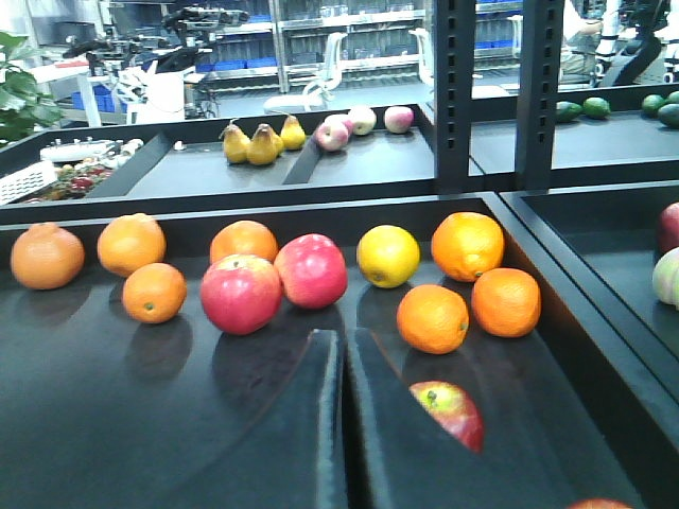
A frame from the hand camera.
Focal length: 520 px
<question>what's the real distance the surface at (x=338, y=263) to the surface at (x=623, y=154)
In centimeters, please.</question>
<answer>~84.2cm.</answer>
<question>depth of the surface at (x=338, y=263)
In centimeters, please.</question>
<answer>~64.6cm.</answer>
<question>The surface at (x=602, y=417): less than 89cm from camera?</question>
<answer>Yes.</answer>
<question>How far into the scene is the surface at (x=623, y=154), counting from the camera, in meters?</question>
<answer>~1.164m.</answer>
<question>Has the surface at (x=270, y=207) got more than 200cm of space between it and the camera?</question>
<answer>No.</answer>
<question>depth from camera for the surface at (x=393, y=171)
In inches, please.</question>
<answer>~47.5in.</answer>
